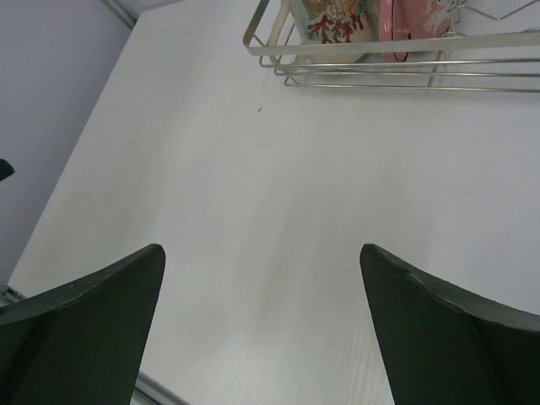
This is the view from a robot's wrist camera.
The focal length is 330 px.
(1) Which way should I jog the tool to line it up with the pink mug at (406, 20), left or right?
Solution: Right
(2) How far left or right of the fingertips is the dish rack at (492, 37)?
Solution: Right: 0.19 m
(3) With 0.6 m more along my pointing direction, would I still be short of the pink mug at (406, 20)?
Solution: Nope
(4) Approach-axis distance from fingertips to the dish rack at (492, 37), please.
Solution: 0.20 m
